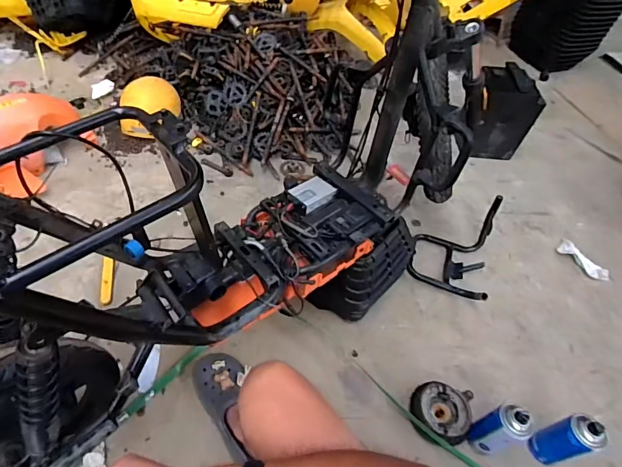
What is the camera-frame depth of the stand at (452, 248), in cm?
115.3
